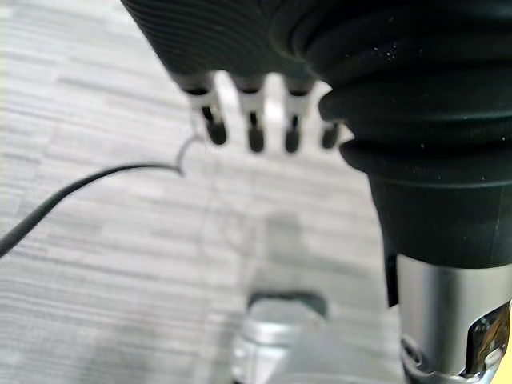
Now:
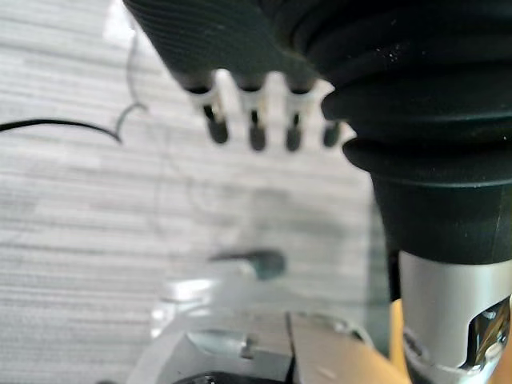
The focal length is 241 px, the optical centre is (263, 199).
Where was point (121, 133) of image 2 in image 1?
[181, 167]
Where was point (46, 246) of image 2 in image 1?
[108, 267]
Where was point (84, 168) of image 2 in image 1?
[147, 197]
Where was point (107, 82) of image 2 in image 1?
[174, 122]
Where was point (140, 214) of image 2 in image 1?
[192, 242]
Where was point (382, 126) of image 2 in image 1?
on the gripper
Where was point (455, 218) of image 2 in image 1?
on the gripper
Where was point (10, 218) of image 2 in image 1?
[79, 239]
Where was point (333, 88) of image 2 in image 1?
on the gripper
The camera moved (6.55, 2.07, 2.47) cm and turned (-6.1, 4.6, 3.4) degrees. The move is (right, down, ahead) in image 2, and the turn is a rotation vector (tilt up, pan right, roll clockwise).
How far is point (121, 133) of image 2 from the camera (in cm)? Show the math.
Same point in image 1: (181, 167)
Lens distortion: small
With the camera's turn undone = (181, 167) rotated by (6.1, -4.6, -3.4) degrees = (154, 145)
Parallax in x = 154 - 121 = 33 px
Pixels from centre = 154 - 263 = -109 px
Depth = (focal length * move right - pixels from centre * move ahead) / parallax = (241 * 6.55 - (-109) * 2.47) / 33 = (1578.55 - (-269.23)) / 33 = 1847.78 / 33 = 56.0 cm
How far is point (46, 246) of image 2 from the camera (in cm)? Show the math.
Same point in image 1: (108, 267)
Lens distortion: small
With the camera's turn undone = (108, 267) rotated by (6.1, -4.6, -3.4) degrees = (88, 253)
Parallax in x = 88 - 46 = 42 px
Pixels from centre = 88 - 263 = -175 px
Depth = (focal length * move right - pixels from centre * move ahead) / parallax = (241 * 6.55 - (-175) * 2.47) / 42 = (1578.55 - (-432.25)) / 42 = 2010.8 / 42 = 47.9 cm
